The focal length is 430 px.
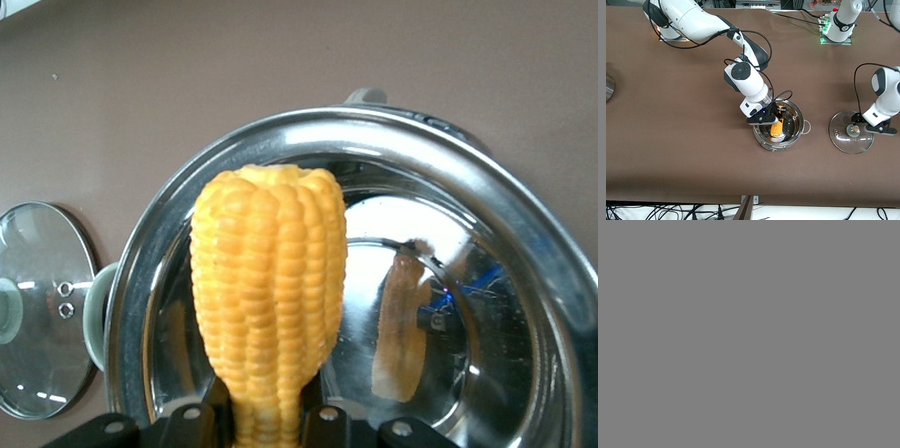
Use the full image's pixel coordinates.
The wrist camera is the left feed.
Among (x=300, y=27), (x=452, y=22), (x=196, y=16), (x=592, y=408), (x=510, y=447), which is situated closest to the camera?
(x=592, y=408)

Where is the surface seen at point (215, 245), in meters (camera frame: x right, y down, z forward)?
(-0.022, 0.006, 0.114)

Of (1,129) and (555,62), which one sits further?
(1,129)

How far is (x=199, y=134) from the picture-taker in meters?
0.392

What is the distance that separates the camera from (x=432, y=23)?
0.994 feet

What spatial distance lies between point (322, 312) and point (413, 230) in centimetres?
14.1

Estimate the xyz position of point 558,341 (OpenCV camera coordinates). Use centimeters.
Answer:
(9.3, 4.2, 15.1)

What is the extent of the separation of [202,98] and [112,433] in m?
0.335

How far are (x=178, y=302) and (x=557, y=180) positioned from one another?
239 mm

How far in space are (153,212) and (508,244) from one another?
0.173 metres

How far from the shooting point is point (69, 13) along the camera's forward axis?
0.491 metres

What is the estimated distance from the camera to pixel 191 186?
224 millimetres

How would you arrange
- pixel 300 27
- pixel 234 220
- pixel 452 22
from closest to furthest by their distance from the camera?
pixel 234 220, pixel 452 22, pixel 300 27

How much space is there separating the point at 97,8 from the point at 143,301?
0.389 meters

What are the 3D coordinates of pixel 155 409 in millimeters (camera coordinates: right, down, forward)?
(-79, 102, 234)

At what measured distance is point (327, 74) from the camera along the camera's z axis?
1.108 ft

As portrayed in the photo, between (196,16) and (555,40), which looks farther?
(196,16)

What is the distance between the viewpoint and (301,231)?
0.374 feet

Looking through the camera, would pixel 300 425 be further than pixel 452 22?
No

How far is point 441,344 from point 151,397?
0.166 m

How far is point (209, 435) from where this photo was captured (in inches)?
4.34

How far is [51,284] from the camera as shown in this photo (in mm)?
452

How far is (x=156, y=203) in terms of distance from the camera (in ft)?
0.748
